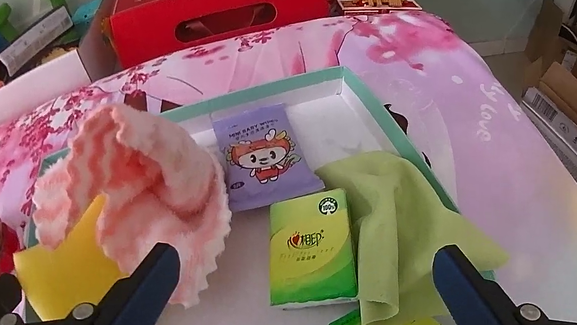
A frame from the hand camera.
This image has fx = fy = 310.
quick one: does the green cloth at (402, 224) move right or left to get to the green tissue pack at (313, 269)? Answer: left
How do I get the green cloth at (402, 224) to the location of the yellow sponge at (67, 276)? Answer in camera directions: left/right, up/down, forward/back. Measure in m. Roughly is fine. Use signs: + is left and down and forward. Answer: +0.18, +0.03, -0.03
Is a gripper opening of 0.031 meters too small to fit around the green tissue pack? Answer: Yes
